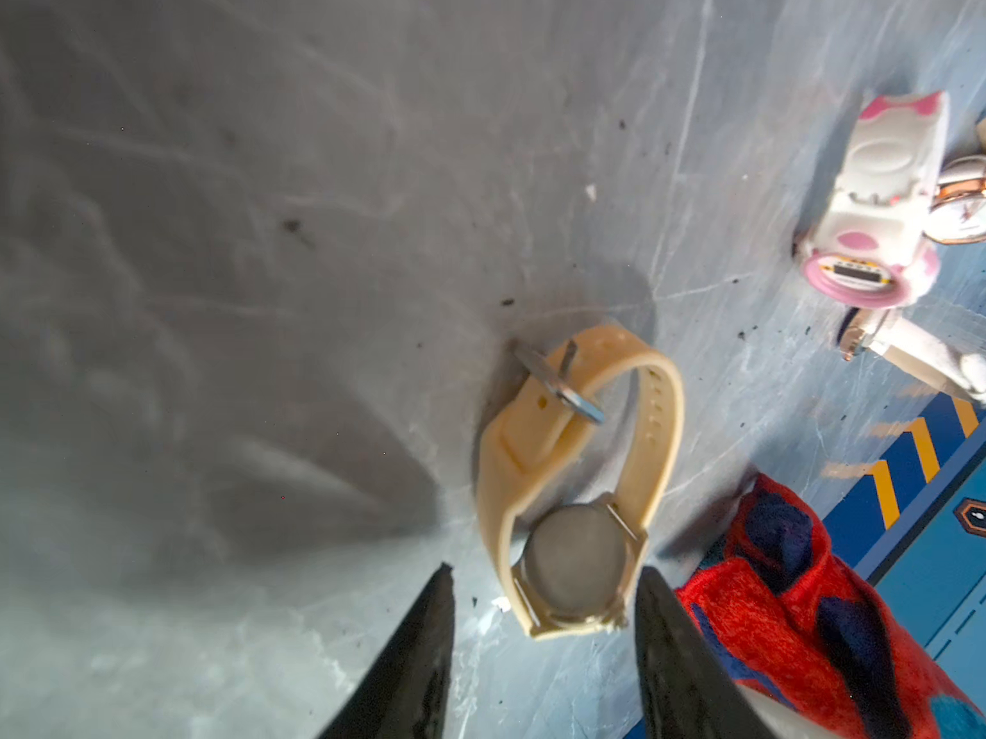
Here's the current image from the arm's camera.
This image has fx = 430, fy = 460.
Left/right direction to push the cloth seen at 804,636 to the cream-strapped watch seen at 569,585: left.
The vertical direction in the image that takes the gripper away from the cloth seen at 804,636 is up.
Compared with the cloth seen at 804,636, the cream-strapped watch seen at 569,585 is, in distance from the camera, closer.
